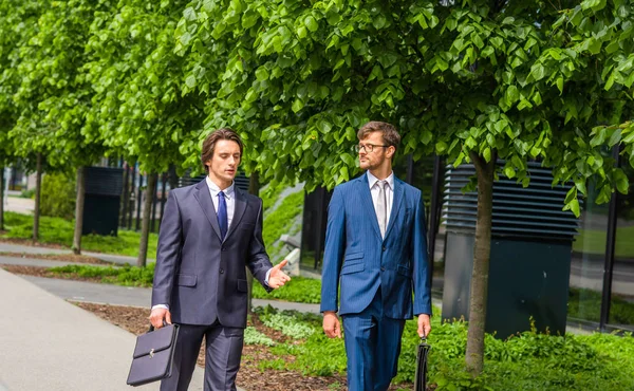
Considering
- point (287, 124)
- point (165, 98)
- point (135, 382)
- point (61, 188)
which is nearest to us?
point (135, 382)

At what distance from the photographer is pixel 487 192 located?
8227 mm

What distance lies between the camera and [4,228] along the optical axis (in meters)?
34.1

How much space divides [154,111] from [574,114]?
6611 mm

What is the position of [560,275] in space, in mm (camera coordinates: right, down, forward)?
(2907, 952, 12070)

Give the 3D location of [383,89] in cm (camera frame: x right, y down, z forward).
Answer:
(47, -75, 714)

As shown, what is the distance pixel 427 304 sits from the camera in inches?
219

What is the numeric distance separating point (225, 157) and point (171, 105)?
292 inches

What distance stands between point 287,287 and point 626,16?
14033mm

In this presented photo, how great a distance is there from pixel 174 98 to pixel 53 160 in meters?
8.85

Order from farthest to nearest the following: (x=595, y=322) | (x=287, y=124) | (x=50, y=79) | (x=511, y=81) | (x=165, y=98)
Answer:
(x=50, y=79) → (x=595, y=322) → (x=165, y=98) → (x=287, y=124) → (x=511, y=81)

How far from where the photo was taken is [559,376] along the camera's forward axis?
30.4 ft

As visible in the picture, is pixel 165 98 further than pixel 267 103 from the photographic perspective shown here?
Yes

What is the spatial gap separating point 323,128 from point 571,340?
17.1ft

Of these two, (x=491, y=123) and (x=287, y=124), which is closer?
(x=491, y=123)

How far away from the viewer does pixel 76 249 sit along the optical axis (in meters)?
24.0

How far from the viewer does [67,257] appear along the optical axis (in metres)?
23.0

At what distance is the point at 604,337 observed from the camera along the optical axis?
41.3ft

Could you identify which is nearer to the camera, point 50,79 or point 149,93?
point 149,93

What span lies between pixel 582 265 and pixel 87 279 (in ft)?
29.0

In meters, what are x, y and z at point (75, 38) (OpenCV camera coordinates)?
(-4.34, -2.82, 18.19)

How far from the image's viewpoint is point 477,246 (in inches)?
332

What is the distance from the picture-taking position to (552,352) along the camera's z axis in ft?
35.0
